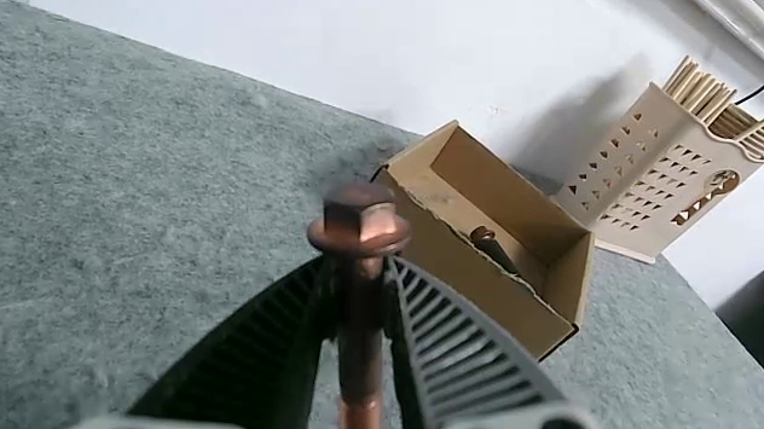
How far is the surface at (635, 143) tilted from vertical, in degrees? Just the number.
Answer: 3
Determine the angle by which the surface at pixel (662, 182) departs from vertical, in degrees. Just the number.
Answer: 2
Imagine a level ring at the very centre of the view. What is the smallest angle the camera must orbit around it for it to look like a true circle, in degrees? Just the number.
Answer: 59
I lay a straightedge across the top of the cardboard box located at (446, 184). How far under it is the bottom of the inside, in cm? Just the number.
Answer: 4.6
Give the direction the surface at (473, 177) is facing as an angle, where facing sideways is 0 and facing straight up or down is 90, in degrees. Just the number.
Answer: 2
